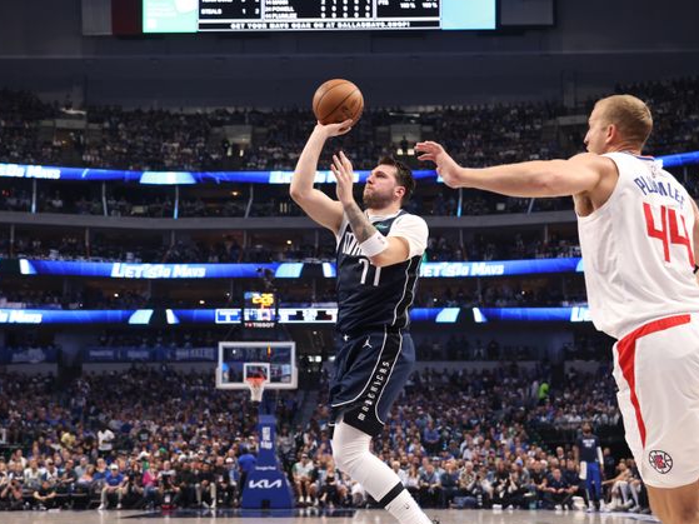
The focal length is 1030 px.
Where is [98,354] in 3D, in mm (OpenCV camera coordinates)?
(-11335, 4173, 46337)

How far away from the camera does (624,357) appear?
4402mm

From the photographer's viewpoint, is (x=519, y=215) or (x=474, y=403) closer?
(x=474, y=403)

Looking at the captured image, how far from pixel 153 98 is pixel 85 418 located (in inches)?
821

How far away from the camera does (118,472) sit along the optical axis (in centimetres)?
2582

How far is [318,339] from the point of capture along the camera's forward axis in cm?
4877

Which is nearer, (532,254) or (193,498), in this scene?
(193,498)

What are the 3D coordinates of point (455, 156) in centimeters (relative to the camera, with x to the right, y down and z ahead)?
(515, -509, 4984)

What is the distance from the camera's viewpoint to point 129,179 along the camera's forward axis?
48650mm

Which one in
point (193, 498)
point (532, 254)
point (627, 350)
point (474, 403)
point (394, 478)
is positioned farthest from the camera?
point (532, 254)

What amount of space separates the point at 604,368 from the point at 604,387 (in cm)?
455

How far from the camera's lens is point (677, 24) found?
4970 centimetres

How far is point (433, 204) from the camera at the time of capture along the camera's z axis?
50.8m

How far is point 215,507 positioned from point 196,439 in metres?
7.30

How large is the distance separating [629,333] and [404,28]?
124 feet

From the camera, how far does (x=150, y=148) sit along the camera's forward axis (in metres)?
50.4

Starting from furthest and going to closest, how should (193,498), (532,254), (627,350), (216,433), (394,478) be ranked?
(532,254), (216,433), (193,498), (394,478), (627,350)

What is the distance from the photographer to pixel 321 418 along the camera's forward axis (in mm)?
35417

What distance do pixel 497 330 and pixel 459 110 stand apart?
11207 mm

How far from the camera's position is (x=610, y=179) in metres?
4.45

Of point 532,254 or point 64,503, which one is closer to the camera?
point 64,503

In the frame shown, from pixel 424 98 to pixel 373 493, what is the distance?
158ft

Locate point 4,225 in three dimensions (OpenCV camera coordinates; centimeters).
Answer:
(-1651, -173, 4907)
